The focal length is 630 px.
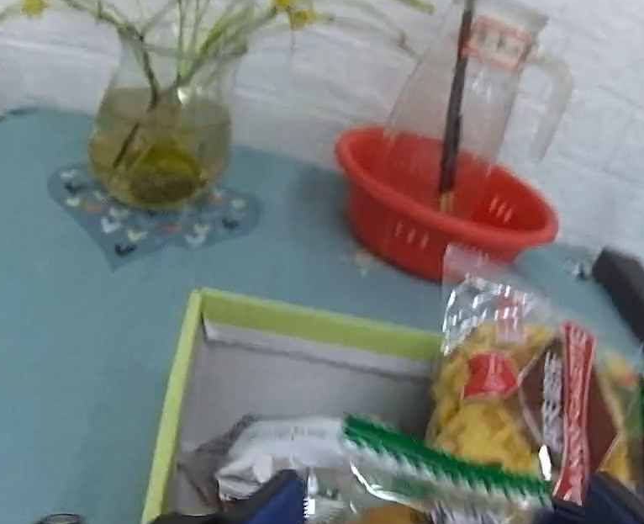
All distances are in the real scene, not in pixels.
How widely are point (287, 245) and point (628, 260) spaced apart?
1.108 ft

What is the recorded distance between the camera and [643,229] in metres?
0.61

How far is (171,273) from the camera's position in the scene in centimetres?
39.3

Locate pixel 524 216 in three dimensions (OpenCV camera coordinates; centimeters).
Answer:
(17.2, -4.1, 51.9)

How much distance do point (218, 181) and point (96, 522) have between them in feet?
1.08

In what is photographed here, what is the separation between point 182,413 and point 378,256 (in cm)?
31.0

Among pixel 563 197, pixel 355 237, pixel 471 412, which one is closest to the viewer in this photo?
pixel 471 412

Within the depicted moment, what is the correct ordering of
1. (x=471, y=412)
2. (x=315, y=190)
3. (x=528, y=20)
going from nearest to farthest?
1. (x=471, y=412)
2. (x=528, y=20)
3. (x=315, y=190)

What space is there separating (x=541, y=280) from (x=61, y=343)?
1.304 feet

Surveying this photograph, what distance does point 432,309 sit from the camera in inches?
17.38

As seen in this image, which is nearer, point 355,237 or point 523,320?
point 523,320

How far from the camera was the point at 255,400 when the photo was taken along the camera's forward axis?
25.3cm

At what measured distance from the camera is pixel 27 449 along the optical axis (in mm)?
250

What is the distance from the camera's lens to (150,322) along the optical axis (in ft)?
1.14

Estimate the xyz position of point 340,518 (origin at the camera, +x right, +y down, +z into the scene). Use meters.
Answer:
(0.004, 0.072, 0.168)

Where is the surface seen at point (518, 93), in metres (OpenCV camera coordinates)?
(0.152, -0.138, 0.474)

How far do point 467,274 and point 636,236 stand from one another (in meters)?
0.47

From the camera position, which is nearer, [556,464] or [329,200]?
[556,464]

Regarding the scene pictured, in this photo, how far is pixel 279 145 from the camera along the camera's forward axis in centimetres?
58.5

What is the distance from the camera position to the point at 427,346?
9.60 inches

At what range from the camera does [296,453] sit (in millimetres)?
175

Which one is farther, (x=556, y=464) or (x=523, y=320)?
(x=523, y=320)

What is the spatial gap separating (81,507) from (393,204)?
280 millimetres
